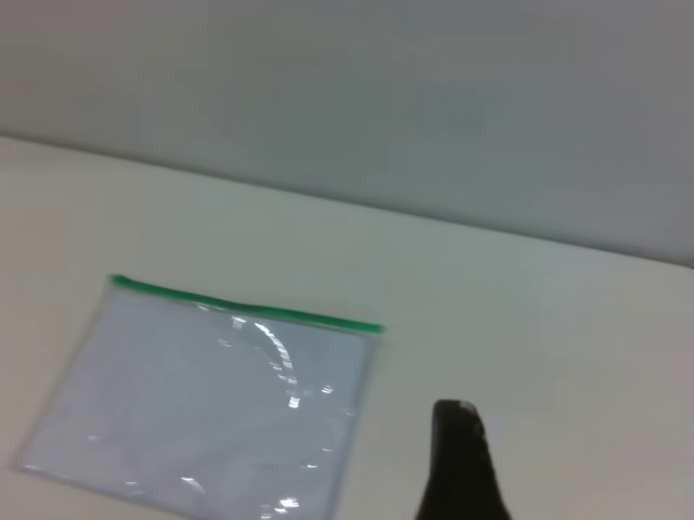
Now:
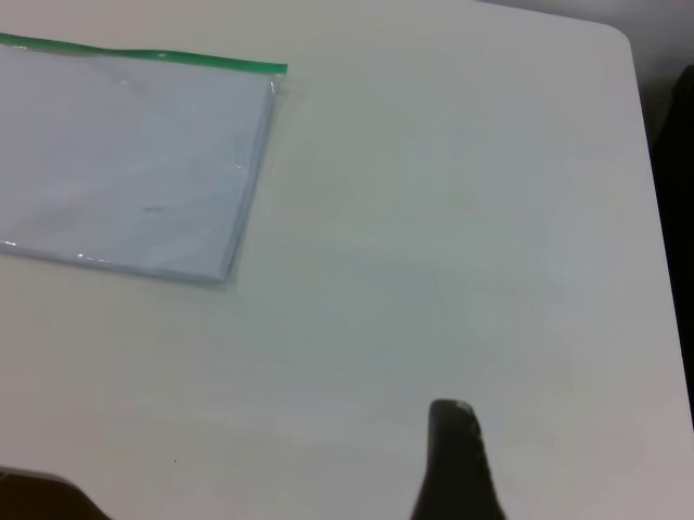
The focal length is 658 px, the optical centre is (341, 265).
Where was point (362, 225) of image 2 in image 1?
hidden
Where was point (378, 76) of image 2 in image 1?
[468, 329]
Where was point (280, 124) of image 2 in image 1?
[377, 379]
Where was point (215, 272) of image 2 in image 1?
out of view
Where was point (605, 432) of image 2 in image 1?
out of view
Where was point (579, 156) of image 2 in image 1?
[660, 423]
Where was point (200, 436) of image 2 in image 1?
out of view
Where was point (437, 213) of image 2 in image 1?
[517, 482]
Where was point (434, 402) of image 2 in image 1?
on the gripper
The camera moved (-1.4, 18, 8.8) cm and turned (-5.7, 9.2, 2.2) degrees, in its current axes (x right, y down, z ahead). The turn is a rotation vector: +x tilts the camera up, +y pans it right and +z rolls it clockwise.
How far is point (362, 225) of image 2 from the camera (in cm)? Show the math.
Match in image 1: hidden, so can't triangulate
Estimated depth ≈ 55.7 cm
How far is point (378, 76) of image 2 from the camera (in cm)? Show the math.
Match in image 1: (468, 329)
Lens distortion: small
Corrected for the turn = (468, 329) rotated by (5.7, -9.2, -2.2) degrees = (361, 260)
Shift in y = 260 - 76 = 184 px
Pixels from centre = 260 - 265 = -5 px
Depth = (focal length × move down - pixels from centre × move ahead) / shift = (658 × 18 - (-5) × 8.8) / 184 = (11844 - (-44)) / 184 = 11888 / 184 = 64.6 cm
